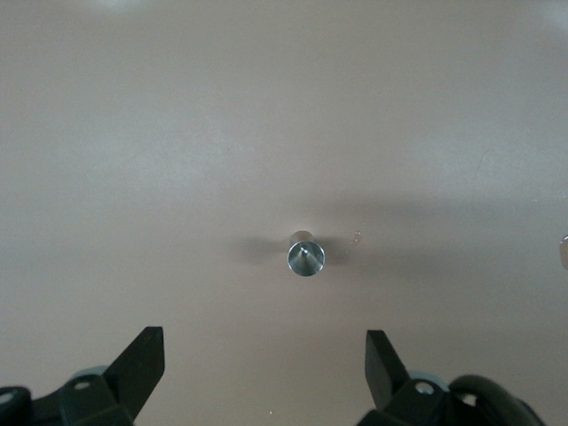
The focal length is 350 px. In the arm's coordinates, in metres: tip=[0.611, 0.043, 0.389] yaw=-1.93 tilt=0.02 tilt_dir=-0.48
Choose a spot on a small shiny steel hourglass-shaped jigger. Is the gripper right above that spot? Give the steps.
Small shiny steel hourglass-shaped jigger: pixel (306, 256)
Spot straight below the gripper: (280, 238)
Gap right in the image ≈ 0.035 m
Gap up in the image ≈ -0.009 m
Image right, in the arm's axes = (cos(yaw), sin(yaw)) = (cos(-1.93), sin(-1.93)) = (-0.352, -0.936)
Image up, in the arm's axes = (-sin(yaw), cos(yaw)) = (0.936, -0.352)
Move = gap right × image right + gap up × image up = 0.035 × (-0.352, -0.936) + (-0.009) × (0.936, -0.352) = (-0.021, -0.030) m
Goal = tip + move = (0.611, 0.043) + (-0.021, -0.030) = (0.590, 0.013) m
Distance to move = √((-0.021)² + (-0.030)²) = 0.037 m
Lined up (within 0.02 m)? 0.037 ≥ 0.02, so no
